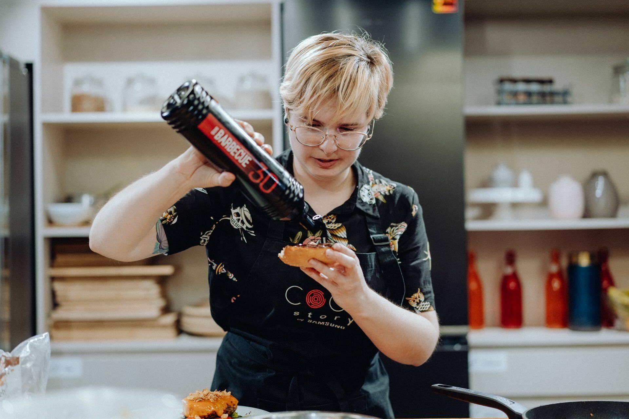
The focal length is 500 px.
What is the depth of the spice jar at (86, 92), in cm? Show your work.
Edges: (88, 76), (88, 112)
True size ≈ 15.9 cm
Apparent size = 112 − 76 = 36 px
Distance = focal length × true size ÷ apparent size = 500 × 15.9 ÷ 36 = 220.8 cm
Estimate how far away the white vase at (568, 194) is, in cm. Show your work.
Edges: (566, 174), (566, 219)
True size ≈ 20.1 cm
Apparent size = 219 − 174 = 45 px
Distance = focal length × true size ÷ apparent size = 500 × 20.1 ÷ 45 = 223.3 cm
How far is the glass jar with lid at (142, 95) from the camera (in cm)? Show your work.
Edges: (123, 102), (161, 102)
True size ≈ 16.8 cm
Apparent size = 161 − 123 = 38 px
Distance = focal length × true size ÷ apparent size = 500 × 16.8 ÷ 38 = 221.1 cm
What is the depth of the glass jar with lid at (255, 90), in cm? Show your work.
Edges: (252, 72), (252, 109)
True size ≈ 16.3 cm
Apparent size = 109 − 72 = 37 px
Distance = focal length × true size ÷ apparent size = 500 × 16.3 ÷ 37 = 220.3 cm
